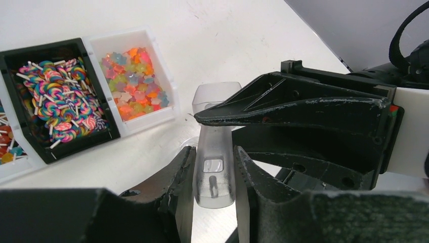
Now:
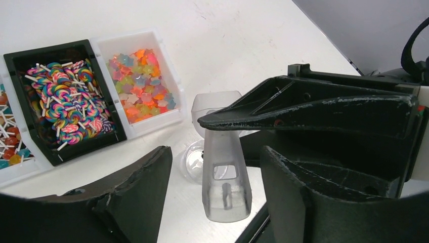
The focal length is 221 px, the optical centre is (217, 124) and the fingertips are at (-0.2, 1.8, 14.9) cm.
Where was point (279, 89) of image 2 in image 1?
[270, 86]
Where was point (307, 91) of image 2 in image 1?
[296, 88]
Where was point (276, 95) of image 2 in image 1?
[267, 92]
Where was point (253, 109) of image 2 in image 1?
[246, 105]
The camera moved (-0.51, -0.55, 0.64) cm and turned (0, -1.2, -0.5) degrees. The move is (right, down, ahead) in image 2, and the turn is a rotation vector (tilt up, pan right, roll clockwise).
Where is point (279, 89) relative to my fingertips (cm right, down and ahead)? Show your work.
Same point in image 1: (270, 86)
Lens distortion: small
Corrected for the turn = (270, 86) rotated by (0, 1.2, 0.5) degrees = (275, 86)
Parallax in x = 275 − 279 = -4 px, too small to triangulate
Depth ≈ 18.0 cm
Right of the camera = (x − centre x) × depth ÷ focal length = (279 − 217) × 18.0 ÷ 221 = 5.0 cm
Down from the camera = (y − centre y) × depth ÷ focal length = (89 − 124) × 18.0 ÷ 221 = -2.9 cm
From the fingertips = (right, down, depth) − fingertips = (5.0, -2.9, 18.0) − (-0.2, 1.8, 14.9) = (5.2, -4.7, 3.1) cm
Between the fingers? no
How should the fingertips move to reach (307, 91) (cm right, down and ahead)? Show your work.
Same point in image 1: (296, 88)
Lens distortion: small
Corrected for the turn = (296, 88) rotated by (0, 1.2, 0.5) degrees = (302, 88)
Parallax in x = 302 − 307 = -5 px, too small to triangulate
Depth ≈ 16.2 cm
Right of the camera = (x − centre x) × depth ÷ focal length = (307 − 217) × 16.2 ÷ 221 = 6.6 cm
Down from the camera = (y − centre y) × depth ÷ focal length = (91 − 124) × 16.2 ÷ 221 = -2.4 cm
From the fingertips = (right, down, depth) − fingertips = (6.6, -2.4, 16.2) − (-0.2, 1.8, 14.9) = (6.8, -4.2, 1.3) cm
Between the fingers? no
